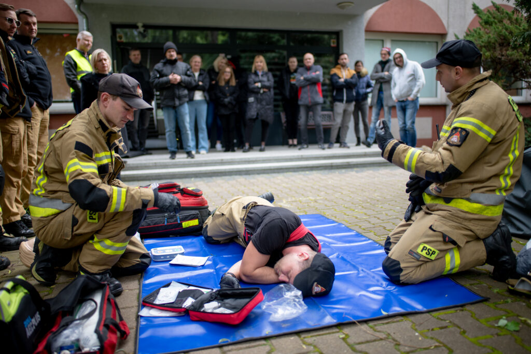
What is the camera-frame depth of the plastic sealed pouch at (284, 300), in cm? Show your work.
Edge pixels: (262, 308), (301, 292)
Actual size across the view ~ 29.0 cm
Apparent size = sqrt((301 - 262)**2 + (308 - 292)**2) = 42 px
Focal length ~ 400 px
Distance = focal length * actual size / apparent size = 400 * 29.0 / 42 = 276.2 cm
